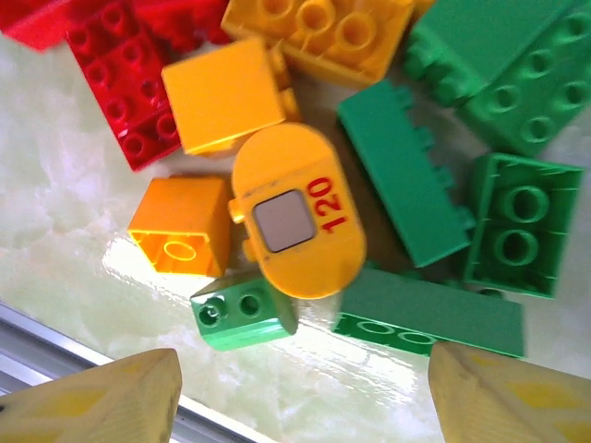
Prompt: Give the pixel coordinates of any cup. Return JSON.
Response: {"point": null}

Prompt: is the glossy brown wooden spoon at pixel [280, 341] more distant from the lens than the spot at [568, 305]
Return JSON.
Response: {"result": null}

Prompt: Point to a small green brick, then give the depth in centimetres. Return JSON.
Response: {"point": [241, 313], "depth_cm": 13.0}

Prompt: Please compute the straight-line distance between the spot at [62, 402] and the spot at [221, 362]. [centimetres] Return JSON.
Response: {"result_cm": 10.3}

